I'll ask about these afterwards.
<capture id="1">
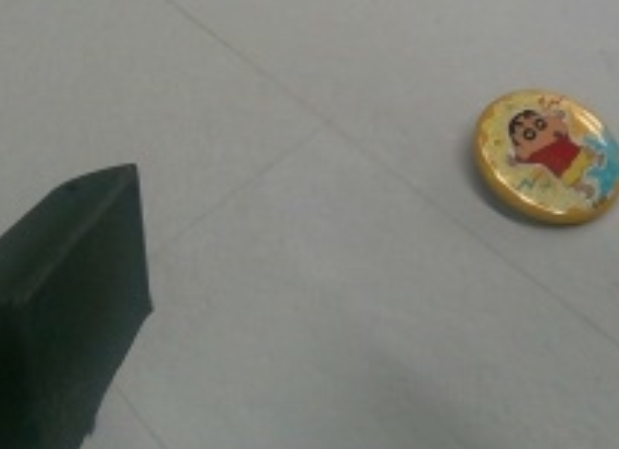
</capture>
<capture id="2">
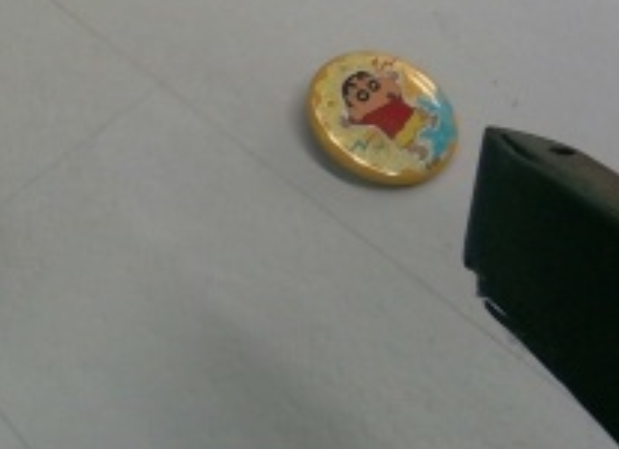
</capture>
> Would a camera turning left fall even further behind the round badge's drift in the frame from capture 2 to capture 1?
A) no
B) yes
B
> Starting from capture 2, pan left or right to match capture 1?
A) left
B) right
A
